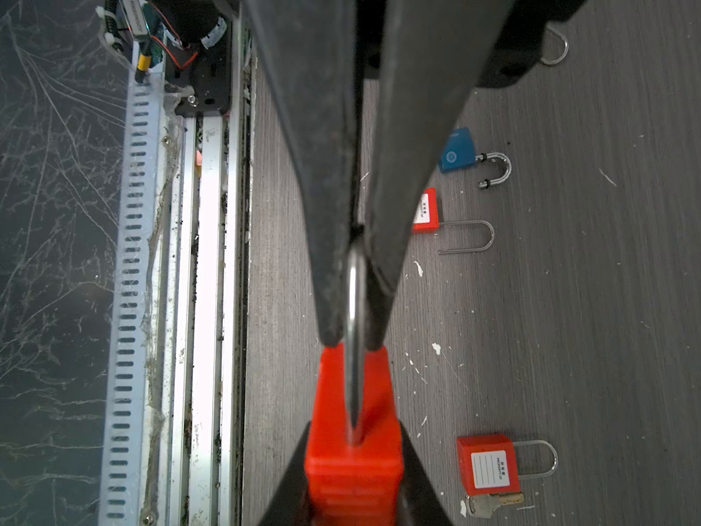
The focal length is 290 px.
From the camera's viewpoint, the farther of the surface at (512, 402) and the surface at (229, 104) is the surface at (229, 104).
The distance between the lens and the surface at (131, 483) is 29 cm.
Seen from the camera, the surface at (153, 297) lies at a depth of 31 cm.
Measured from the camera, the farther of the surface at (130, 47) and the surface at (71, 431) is the surface at (130, 47).
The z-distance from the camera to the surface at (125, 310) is 31 cm.
